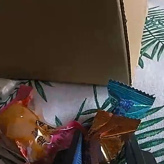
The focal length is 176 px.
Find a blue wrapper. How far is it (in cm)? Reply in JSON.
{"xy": [128, 101], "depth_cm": 12.6}
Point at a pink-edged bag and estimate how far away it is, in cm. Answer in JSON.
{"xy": [28, 133], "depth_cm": 11.5}
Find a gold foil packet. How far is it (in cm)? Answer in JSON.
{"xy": [105, 158], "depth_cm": 10.1}
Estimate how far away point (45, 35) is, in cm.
13.7
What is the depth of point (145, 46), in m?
0.207
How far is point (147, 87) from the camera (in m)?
0.164
